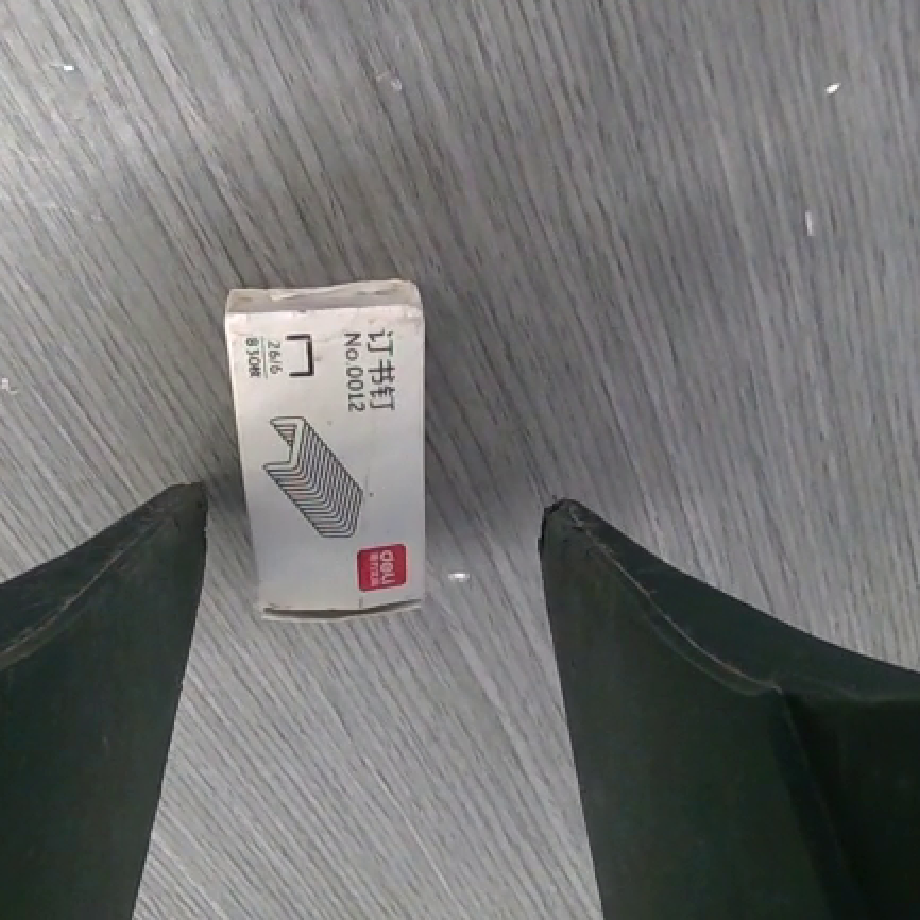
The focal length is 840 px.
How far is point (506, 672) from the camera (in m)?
0.178
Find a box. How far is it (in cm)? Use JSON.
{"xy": [328, 362], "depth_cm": 12.8}
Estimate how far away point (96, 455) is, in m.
0.149
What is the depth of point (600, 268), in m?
0.142
